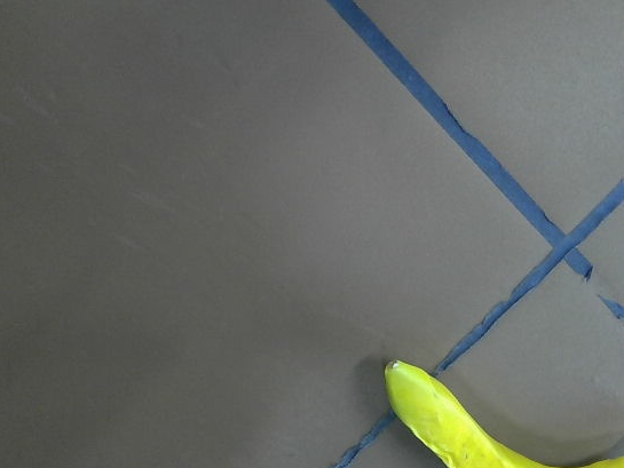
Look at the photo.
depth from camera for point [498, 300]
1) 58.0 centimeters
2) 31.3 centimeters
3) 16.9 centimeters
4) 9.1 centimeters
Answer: 2
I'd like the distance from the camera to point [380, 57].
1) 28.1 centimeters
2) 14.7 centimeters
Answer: 1
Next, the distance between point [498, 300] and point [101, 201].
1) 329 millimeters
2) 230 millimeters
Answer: 2
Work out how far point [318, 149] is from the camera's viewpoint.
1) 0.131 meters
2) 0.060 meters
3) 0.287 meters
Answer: 3
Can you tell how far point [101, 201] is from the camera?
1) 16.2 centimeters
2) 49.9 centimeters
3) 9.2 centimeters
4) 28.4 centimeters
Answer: 4
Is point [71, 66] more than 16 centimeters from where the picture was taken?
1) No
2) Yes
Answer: 2
